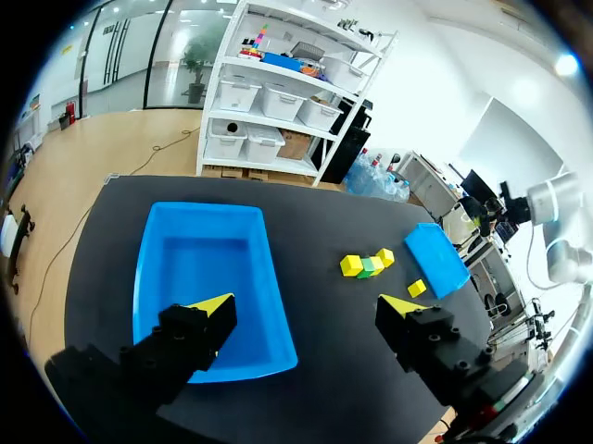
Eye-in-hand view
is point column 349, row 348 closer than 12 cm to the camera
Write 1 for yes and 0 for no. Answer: 0
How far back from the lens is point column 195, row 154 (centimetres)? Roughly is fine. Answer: The camera is 149 cm from point column 195, row 154.
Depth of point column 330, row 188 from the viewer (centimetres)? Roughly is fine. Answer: 196 cm from the camera.
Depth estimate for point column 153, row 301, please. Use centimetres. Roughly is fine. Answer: Around 18 cm.
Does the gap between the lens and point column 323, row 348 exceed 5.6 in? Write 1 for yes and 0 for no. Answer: 1
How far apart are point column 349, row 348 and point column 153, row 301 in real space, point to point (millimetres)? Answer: approx 296 mm
